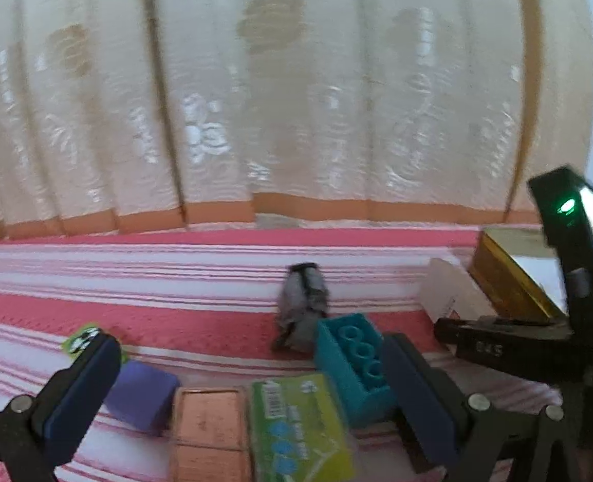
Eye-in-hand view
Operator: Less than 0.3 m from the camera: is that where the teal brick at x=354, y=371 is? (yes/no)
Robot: yes
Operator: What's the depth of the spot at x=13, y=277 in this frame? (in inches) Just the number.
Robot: 10.6
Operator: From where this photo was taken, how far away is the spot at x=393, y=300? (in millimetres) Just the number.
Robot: 287
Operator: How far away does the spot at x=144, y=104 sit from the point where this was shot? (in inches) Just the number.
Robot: 11.9
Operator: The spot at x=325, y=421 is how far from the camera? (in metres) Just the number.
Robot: 0.146
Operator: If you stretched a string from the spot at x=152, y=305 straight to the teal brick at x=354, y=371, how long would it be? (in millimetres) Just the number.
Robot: 188
